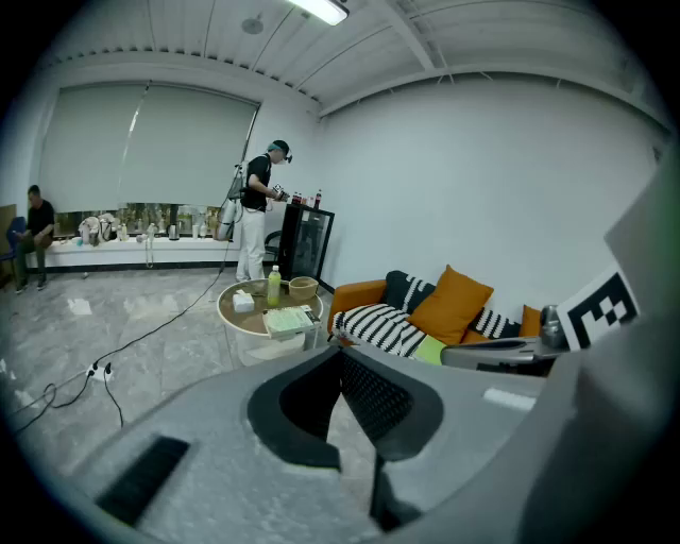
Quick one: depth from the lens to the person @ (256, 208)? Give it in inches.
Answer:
54.9 in
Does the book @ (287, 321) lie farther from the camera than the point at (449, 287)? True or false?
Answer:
False
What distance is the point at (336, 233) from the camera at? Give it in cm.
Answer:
208.0 cm
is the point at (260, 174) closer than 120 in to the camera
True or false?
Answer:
True
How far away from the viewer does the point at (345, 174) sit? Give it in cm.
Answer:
192.0 cm
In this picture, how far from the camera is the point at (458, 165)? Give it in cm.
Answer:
100.4 cm
